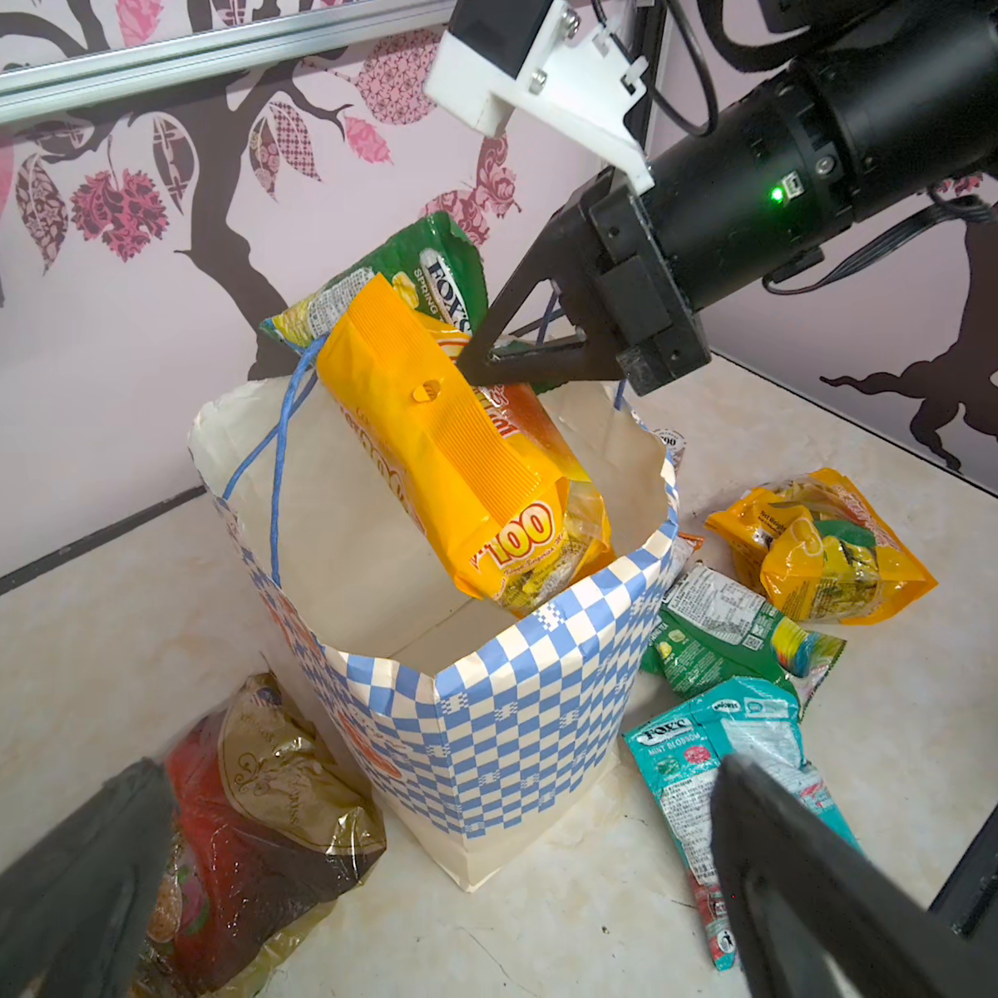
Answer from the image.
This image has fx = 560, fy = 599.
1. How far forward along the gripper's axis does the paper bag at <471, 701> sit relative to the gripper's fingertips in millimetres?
113 millimetres
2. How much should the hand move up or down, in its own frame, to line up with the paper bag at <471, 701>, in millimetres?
102 millimetres down
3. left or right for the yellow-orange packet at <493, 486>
right
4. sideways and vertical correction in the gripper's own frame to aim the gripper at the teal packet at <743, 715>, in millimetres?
248 millimetres right, then 270 millimetres down
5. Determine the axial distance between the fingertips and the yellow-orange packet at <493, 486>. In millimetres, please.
132 millimetres
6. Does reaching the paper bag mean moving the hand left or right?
right
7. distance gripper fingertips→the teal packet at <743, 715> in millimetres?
445 millimetres
